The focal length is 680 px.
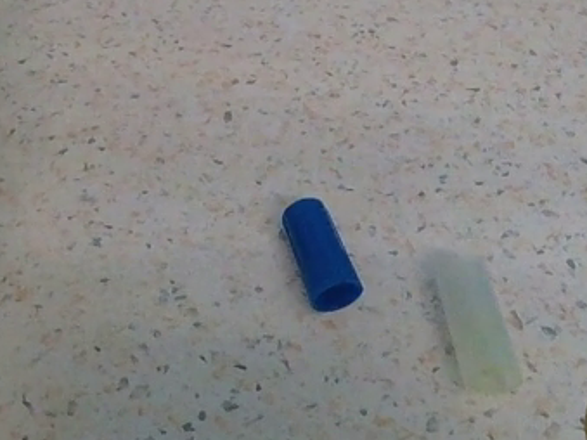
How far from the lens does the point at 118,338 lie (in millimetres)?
197

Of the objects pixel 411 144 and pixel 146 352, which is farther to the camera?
pixel 411 144

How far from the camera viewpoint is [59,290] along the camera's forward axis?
0.675ft

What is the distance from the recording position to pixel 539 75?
0.885ft

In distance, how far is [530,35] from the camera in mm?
285

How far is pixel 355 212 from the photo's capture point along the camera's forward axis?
0.227 meters

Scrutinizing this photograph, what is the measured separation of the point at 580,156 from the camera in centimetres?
24.5

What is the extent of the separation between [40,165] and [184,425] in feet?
0.356

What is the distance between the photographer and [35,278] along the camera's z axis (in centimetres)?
20.8

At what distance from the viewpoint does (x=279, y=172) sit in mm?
236

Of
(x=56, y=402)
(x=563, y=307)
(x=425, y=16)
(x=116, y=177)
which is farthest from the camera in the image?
(x=425, y=16)

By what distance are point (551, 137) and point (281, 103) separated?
9.9 cm

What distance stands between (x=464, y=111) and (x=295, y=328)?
0.363ft

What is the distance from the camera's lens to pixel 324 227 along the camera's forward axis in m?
0.208

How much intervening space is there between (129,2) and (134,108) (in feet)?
0.227

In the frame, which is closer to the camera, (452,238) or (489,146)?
(452,238)

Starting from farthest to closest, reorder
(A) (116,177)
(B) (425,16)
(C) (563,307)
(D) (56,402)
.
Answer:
(B) (425,16)
(A) (116,177)
(C) (563,307)
(D) (56,402)

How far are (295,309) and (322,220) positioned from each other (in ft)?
0.092

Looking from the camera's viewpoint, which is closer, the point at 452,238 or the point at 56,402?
the point at 56,402

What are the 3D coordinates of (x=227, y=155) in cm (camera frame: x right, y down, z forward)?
(-2.4, -2.3, 24.0)

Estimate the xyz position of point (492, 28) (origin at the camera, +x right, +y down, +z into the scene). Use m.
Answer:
(0.084, -0.081, 0.286)

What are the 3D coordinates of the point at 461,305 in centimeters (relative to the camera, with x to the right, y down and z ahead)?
(4.9, 2.5, 20.8)

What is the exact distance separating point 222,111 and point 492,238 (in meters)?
0.106
